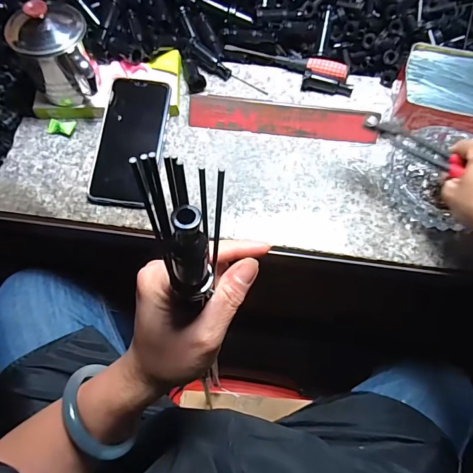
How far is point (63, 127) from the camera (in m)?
0.458
